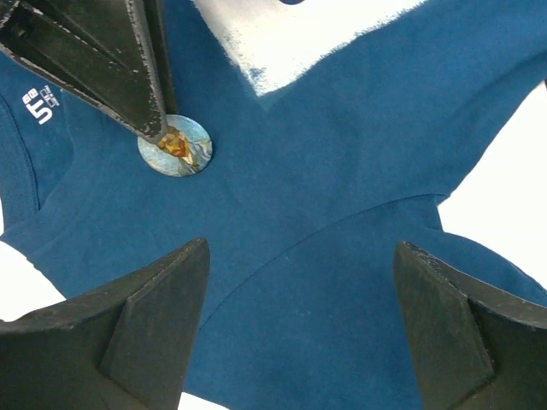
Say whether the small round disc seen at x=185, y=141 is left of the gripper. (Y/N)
Y
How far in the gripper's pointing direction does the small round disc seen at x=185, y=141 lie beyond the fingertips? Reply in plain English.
The axial distance from the jaws to the small round disc seen at x=185, y=141 is 9.4 centimeters.
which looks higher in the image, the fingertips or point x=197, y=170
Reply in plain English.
In the image, point x=197, y=170 appears higher than the fingertips.
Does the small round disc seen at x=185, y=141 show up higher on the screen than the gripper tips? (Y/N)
Y.
